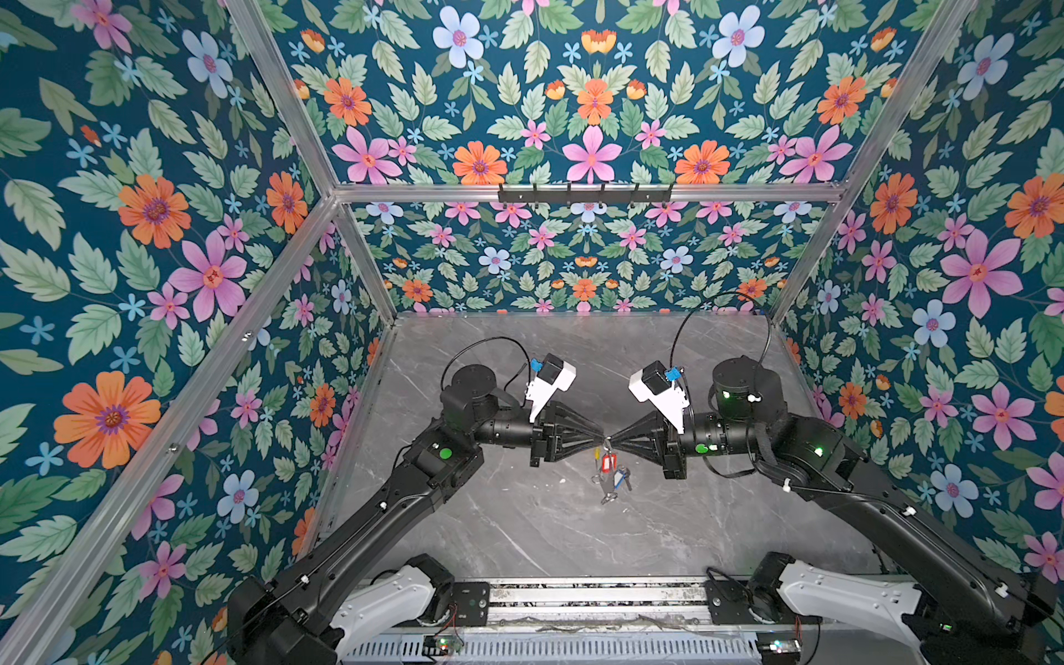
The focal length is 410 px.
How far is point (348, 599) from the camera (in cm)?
51.9
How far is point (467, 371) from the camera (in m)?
0.537
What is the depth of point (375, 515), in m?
0.461
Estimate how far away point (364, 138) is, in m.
0.866
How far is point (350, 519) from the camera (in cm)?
45.6
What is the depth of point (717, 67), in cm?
76.6
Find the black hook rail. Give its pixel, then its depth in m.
(568, 197), 0.935 m
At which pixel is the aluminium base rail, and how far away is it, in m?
(654, 605), 0.763 m
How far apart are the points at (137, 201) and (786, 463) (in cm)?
88.4
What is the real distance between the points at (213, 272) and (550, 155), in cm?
66.6
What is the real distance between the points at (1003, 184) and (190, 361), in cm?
128.3
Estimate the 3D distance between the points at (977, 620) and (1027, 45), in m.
0.792
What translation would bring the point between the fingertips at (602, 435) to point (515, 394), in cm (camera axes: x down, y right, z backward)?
-6.2, -12.4, 2.0
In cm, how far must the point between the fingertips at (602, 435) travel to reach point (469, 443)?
18.8
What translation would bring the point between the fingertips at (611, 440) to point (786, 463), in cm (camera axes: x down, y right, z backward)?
-0.5, 17.8, 13.7
